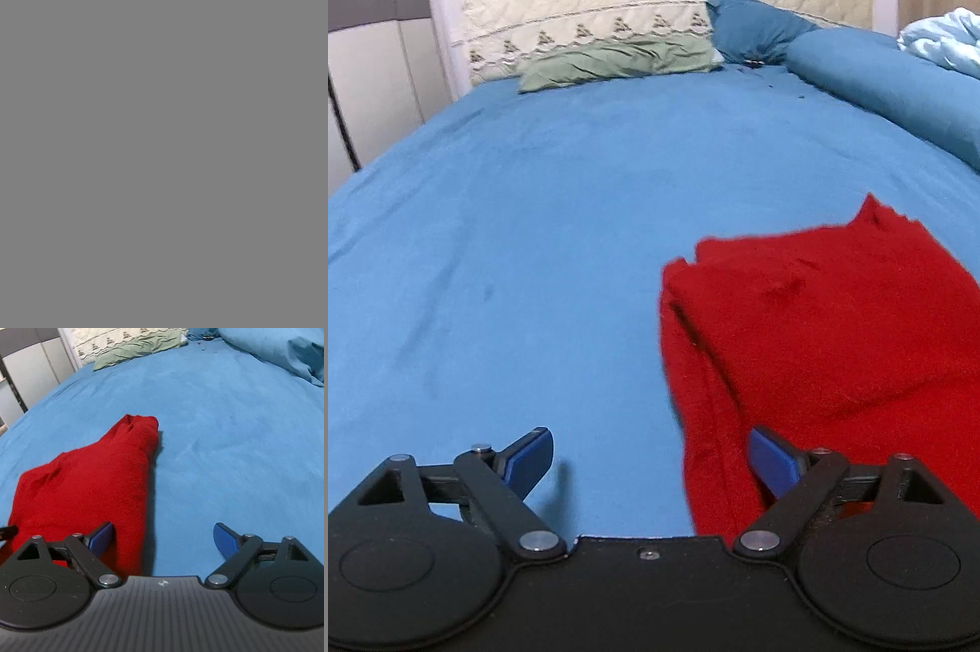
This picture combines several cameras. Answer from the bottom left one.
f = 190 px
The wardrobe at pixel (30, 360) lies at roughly 35.1 inches from the camera.
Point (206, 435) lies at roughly 9.2 inches from the camera.
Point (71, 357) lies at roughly 47.6 inches from the camera.
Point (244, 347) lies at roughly 18.3 inches from the camera.
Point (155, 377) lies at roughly 18.5 inches from the camera.
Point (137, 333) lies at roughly 40.7 inches from the camera.
